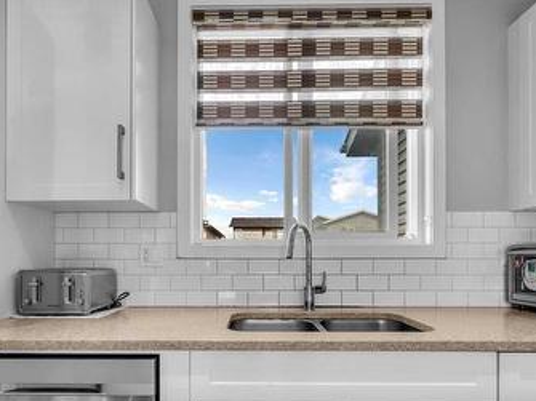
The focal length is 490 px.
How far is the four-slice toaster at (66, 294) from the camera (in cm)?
192.9
